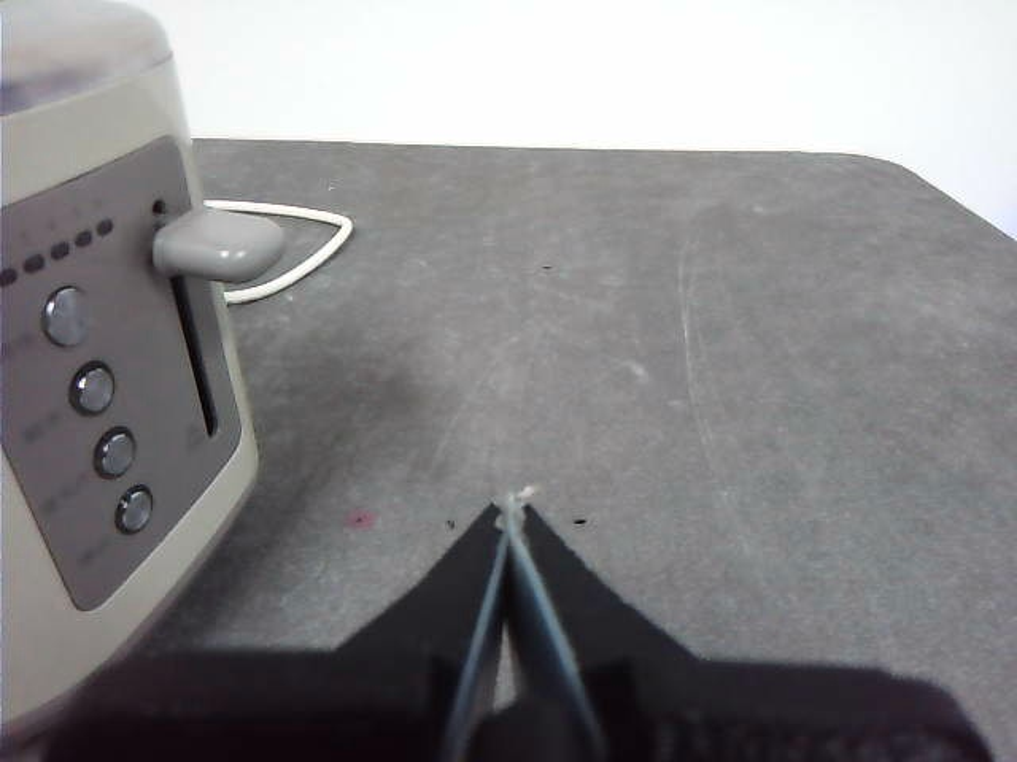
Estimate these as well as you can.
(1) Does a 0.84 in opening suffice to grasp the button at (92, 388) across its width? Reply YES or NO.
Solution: YES
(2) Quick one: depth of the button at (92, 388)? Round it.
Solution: about 0.18 m
